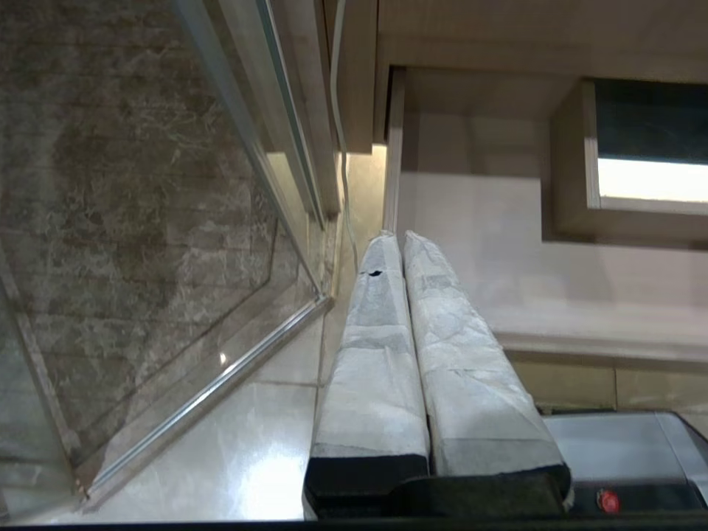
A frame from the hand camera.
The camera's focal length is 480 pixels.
pixel (x=625, y=247) depth estimate: 69 centimetres.
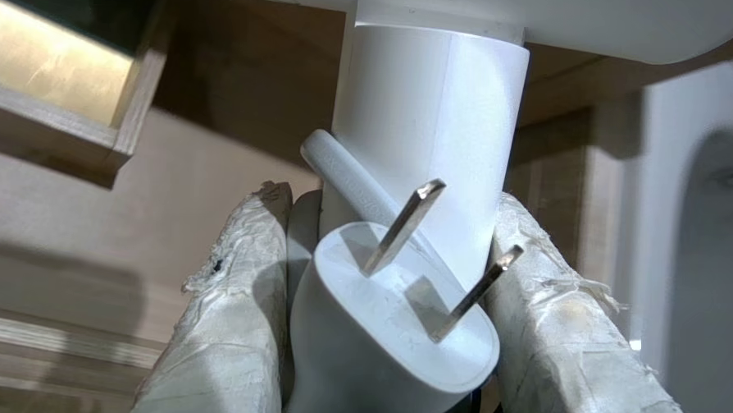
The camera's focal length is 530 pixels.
pixel (x=633, y=252) depth estimate: 50 centimetres.
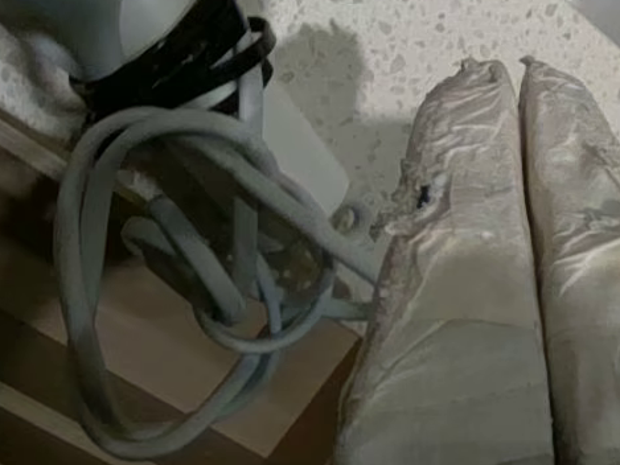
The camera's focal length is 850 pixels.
pixel (x=60, y=0) depth estimate: 20 centimetres.
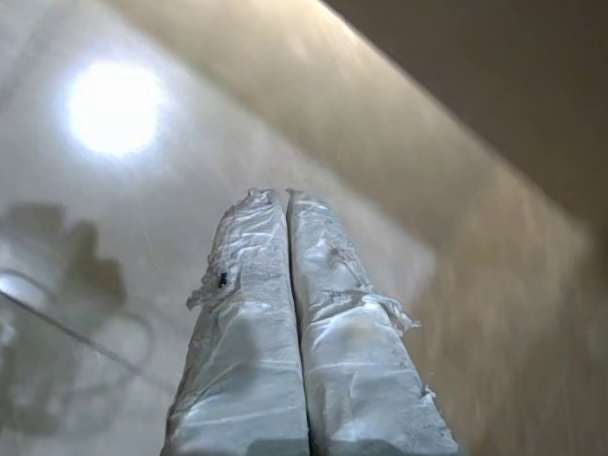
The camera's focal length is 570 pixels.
pixel (x=506, y=345) depth estimate: 58 centimetres.
